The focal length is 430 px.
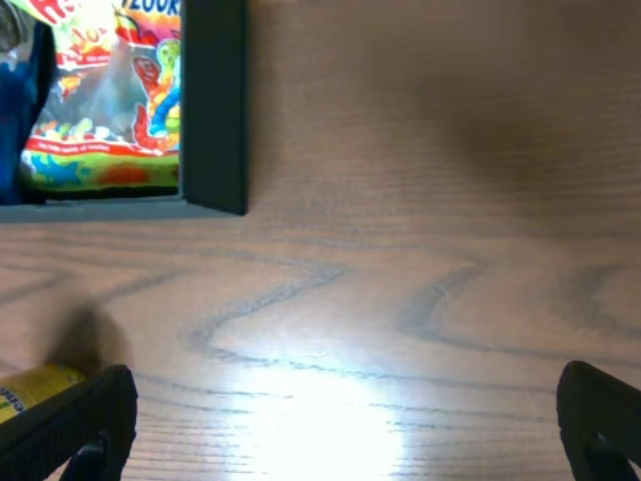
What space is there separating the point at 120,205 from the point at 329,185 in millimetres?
121

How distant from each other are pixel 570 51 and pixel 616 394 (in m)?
0.248

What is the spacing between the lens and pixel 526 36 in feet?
0.841

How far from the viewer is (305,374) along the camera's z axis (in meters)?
0.275

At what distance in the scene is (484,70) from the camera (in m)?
0.261

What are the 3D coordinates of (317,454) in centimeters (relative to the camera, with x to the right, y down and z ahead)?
(-0.2, 13.5, 27.2)

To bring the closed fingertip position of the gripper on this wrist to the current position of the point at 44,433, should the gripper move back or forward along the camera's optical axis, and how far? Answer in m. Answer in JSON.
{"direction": "back", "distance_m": 0.023}

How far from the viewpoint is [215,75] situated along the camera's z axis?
24.5 centimetres

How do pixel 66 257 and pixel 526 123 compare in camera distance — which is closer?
pixel 526 123

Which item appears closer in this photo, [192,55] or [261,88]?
[192,55]

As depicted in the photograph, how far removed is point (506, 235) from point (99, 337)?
0.277 meters

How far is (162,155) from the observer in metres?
0.267

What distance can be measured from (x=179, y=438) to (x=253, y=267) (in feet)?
0.407

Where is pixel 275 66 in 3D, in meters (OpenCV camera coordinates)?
(-0.029, -0.115, 0.287)

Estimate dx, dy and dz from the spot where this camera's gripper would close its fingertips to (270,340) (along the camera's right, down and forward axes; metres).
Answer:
(-0.036, 0.029, 0.186)

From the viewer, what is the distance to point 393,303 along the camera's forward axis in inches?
10.47

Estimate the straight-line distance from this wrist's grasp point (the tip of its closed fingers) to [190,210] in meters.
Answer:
0.173

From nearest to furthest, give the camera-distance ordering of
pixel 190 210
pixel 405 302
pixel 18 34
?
pixel 190 210 → pixel 405 302 → pixel 18 34

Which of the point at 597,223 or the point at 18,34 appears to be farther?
the point at 18,34

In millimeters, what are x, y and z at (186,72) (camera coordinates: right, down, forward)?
(-65, -81, 211)

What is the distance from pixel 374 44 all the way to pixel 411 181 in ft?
0.300

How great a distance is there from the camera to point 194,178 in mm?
217

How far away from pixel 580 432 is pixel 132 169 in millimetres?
269

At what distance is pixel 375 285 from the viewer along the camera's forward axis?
26.8 cm

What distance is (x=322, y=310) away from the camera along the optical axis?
0.274 m

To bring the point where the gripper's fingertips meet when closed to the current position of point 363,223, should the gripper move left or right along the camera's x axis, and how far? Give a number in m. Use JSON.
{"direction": "right", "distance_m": 0.024}

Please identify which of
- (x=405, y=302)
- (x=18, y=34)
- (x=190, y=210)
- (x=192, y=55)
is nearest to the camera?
(x=192, y=55)
